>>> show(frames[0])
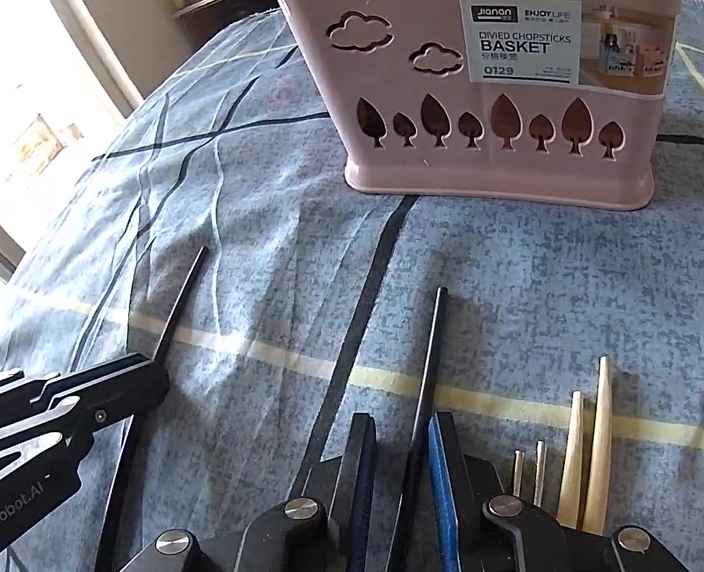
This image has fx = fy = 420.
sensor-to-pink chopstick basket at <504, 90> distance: 13 cm
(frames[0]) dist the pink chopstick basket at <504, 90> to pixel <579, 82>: 3 cm
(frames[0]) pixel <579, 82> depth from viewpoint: 12 cm
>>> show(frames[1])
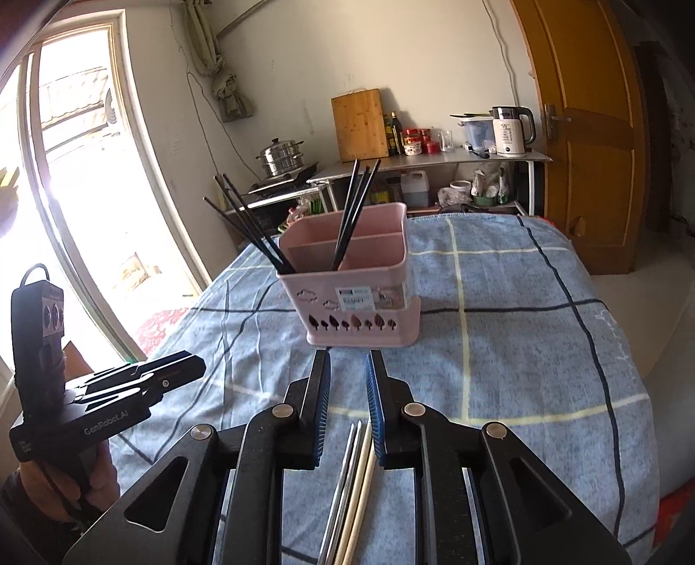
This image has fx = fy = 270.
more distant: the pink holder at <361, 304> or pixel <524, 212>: pixel <524, 212>
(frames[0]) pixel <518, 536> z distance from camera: 6 cm
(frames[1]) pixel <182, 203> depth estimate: 125 cm
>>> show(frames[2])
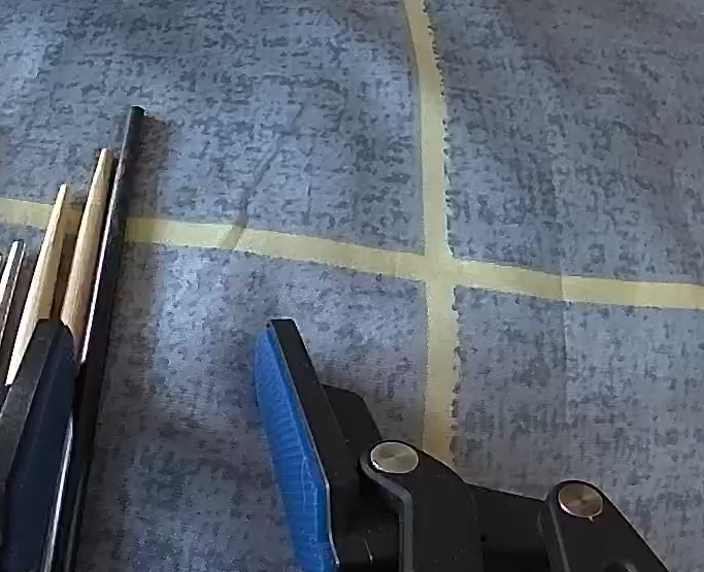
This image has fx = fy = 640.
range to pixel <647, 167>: 17 cm
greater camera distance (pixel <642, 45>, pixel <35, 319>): pixel <642, 45>
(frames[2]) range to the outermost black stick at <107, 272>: 13 cm
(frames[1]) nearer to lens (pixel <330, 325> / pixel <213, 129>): pixel <330, 325>
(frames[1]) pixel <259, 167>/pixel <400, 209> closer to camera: pixel <400, 209>
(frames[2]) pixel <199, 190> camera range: 15 cm
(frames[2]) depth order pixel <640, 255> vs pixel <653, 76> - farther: pixel <653, 76>
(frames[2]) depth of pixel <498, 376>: 14 cm
